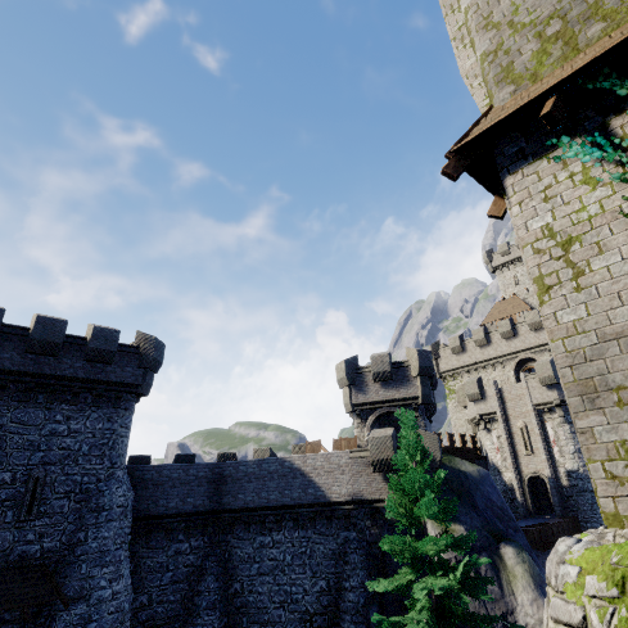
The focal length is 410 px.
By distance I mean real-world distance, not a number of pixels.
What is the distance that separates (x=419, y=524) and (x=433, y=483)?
232 centimetres

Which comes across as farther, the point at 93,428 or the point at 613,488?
the point at 93,428

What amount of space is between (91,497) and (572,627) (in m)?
22.4

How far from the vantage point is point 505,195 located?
695 centimetres

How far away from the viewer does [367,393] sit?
29.3m

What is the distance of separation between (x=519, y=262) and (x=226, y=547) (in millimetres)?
49441

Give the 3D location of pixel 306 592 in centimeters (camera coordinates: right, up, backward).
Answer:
(-24, -1453, -2302)

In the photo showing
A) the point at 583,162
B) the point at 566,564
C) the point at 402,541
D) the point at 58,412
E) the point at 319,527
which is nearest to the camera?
the point at 566,564

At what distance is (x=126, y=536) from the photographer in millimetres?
21695

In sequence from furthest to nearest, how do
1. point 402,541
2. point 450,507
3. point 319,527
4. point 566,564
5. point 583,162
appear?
point 319,527 → point 450,507 → point 402,541 → point 583,162 → point 566,564

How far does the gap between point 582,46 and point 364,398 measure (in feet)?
83.6

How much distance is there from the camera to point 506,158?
21.1 feet

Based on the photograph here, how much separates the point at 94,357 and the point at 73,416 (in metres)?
2.95

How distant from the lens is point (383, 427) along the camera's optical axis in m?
32.5

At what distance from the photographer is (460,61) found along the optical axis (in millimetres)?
9145

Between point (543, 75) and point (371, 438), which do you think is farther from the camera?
point (371, 438)

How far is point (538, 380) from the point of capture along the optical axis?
34121 mm

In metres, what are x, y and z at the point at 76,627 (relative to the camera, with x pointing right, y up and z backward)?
(-9.69, -12.84, -18.98)

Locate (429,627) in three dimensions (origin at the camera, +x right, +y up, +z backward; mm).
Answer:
(4096, -10759, -14892)

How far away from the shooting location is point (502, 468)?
3604 cm

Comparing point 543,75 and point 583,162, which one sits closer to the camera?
point 583,162

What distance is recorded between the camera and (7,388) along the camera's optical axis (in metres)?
20.5

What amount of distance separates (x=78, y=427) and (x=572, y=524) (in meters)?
32.9
